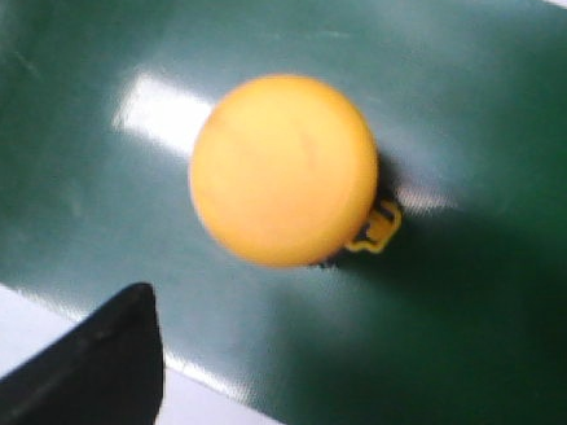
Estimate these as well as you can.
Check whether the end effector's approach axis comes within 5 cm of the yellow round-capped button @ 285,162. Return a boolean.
true
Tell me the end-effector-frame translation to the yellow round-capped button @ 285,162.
1.9 cm left / 2.5 cm up / 1.7 cm forward
